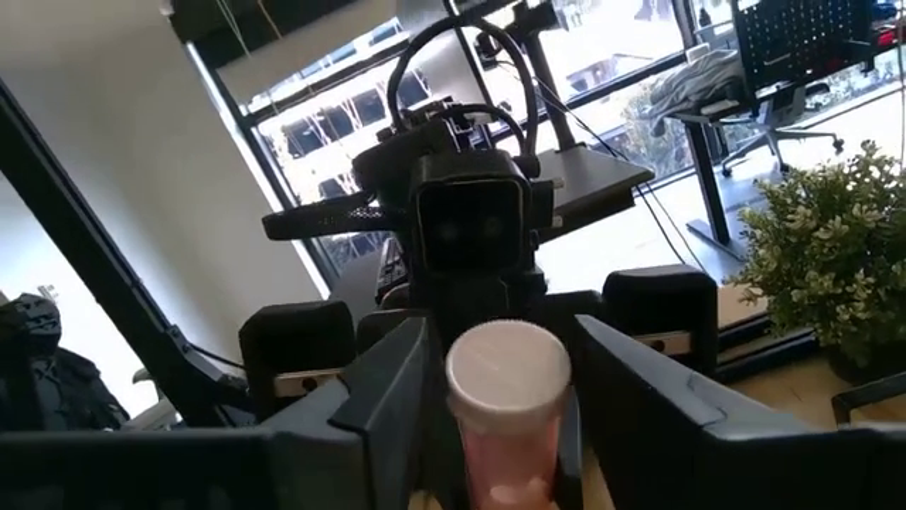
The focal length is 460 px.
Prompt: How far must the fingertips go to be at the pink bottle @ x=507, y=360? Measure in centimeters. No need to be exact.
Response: approximately 1 cm

